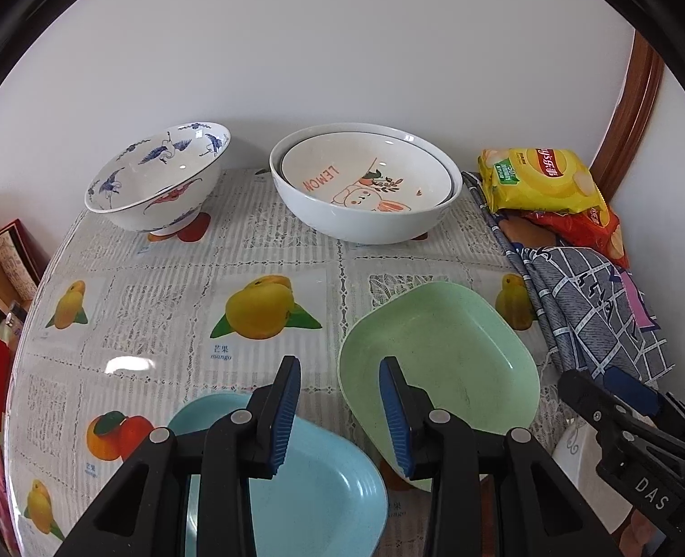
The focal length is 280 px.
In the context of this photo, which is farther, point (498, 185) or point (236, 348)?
point (498, 185)

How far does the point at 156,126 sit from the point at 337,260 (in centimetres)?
33.1

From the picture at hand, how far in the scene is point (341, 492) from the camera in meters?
0.132

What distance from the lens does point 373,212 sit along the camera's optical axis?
204mm

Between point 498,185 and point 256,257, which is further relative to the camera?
point 498,185

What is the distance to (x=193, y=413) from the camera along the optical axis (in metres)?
0.139

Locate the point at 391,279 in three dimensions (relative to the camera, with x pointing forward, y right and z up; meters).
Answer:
(0.246, 0.043, -0.001)

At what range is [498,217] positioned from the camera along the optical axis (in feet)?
1.037

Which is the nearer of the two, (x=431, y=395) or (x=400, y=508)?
(x=400, y=508)

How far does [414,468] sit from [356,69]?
38.6cm

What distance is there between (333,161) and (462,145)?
0.213m

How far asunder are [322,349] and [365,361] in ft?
0.113

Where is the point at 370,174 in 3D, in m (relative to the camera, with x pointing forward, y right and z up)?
(0.335, 0.036, 0.132)

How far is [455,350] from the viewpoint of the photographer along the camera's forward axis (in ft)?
0.696

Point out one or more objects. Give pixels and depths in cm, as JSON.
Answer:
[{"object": "light blue plate", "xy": [308, 491], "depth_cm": 13.4}, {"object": "fruit-print tablecloth", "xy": [163, 296], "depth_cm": 22.1}, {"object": "large white bowl", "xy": [367, 215], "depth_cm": 20.7}, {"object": "green plate", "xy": [439, 364], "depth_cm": 20.4}, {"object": "blue-and-white crane bowl", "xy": [159, 178], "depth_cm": 29.4}]

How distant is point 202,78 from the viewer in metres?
0.257

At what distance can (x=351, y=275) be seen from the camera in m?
0.245

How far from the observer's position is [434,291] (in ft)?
0.718
